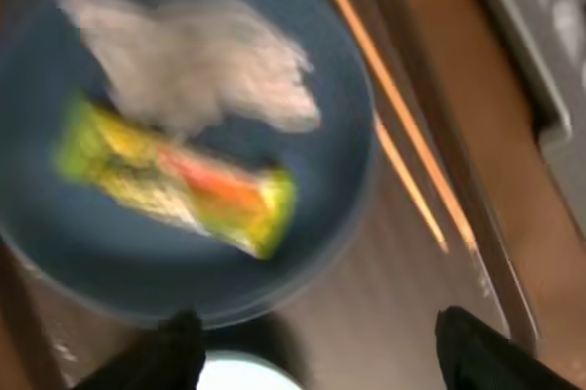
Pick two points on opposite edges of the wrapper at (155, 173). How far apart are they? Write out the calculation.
Actual size ≈ 13.8 cm
Edges: (62, 141), (290, 220)
Size in the image = √((290 - 62)² + (220 - 141)²) = 241 px
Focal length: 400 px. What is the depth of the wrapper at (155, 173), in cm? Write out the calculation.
Depth = focal length · actual size / size in the image = 400 · 13.8 / 241 = 22.9 cm
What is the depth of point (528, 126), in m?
0.292
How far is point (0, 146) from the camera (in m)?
0.193
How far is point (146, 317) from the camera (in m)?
0.194
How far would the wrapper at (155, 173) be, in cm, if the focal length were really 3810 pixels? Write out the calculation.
Depth = focal length · actual size / size in the image = 3810 · 13.8 / 241 = 218.2 cm
